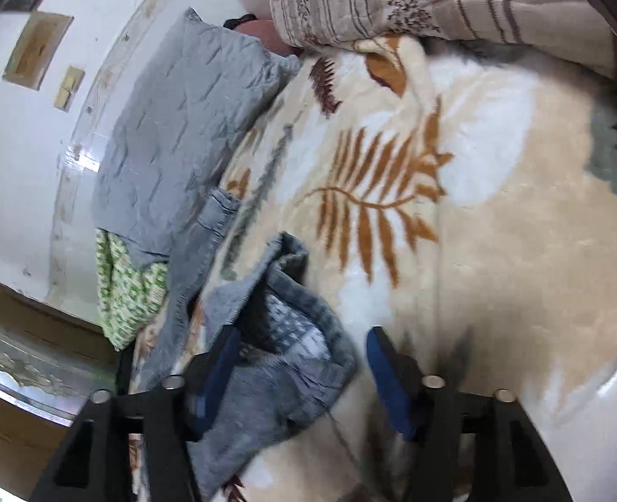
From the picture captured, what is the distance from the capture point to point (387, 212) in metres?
0.160

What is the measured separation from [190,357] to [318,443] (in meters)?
0.279

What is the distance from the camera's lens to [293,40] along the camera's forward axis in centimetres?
40.8

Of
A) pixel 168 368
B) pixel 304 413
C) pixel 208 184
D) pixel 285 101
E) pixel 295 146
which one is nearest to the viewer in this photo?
pixel 304 413

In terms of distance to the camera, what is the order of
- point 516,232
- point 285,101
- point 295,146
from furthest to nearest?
point 285,101 > point 295,146 > point 516,232

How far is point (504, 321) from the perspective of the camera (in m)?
0.088

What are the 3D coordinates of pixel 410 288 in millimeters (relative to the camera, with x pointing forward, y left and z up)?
(129, -52, -19)

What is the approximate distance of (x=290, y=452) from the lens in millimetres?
141

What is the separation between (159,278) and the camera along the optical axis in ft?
2.000

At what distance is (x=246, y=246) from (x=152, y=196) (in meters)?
0.391

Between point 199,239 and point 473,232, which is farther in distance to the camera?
point 199,239

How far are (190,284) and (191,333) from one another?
83mm

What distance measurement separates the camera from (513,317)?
8.5 centimetres

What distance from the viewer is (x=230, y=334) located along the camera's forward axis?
0.336 ft

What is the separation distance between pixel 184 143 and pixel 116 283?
50.4 centimetres

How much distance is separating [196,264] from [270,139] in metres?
0.241

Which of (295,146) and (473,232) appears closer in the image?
(473,232)

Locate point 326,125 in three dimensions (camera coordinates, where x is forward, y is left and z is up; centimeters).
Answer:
(27.2, -2.1, 13.9)

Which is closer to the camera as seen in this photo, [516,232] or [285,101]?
[516,232]

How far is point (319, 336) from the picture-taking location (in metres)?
0.156

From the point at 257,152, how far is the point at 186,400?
0.437 meters

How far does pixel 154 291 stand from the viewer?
0.610 meters

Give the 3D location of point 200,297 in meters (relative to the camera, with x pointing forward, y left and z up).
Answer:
(0.398, 0.173, -0.074)
